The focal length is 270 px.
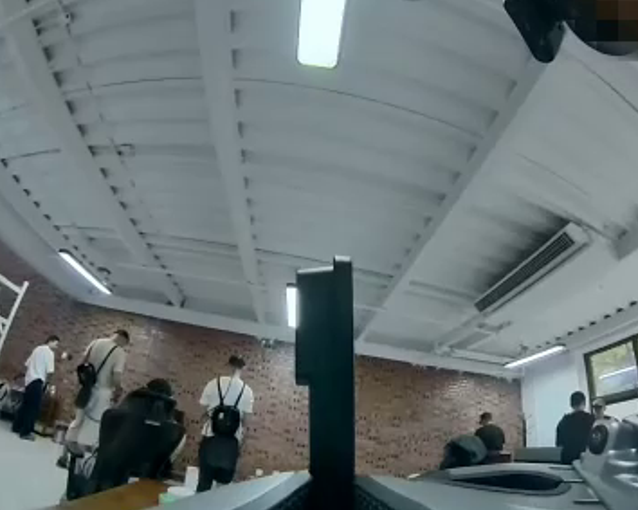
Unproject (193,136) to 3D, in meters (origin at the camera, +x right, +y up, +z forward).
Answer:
(-0.953, 0.948, 2.029)

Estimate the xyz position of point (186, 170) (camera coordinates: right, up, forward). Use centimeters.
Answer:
(-112.1, 75.9, 226.8)

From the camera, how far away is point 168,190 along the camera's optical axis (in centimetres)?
244.9

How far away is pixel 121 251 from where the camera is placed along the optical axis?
10.499ft

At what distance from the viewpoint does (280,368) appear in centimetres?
433.5

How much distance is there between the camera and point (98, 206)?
2.596 m

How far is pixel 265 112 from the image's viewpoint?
1891mm

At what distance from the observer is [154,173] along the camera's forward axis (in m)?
2.313

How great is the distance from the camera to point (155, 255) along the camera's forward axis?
10.599ft

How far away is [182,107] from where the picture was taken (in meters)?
1.854

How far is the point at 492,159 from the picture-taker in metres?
1.866
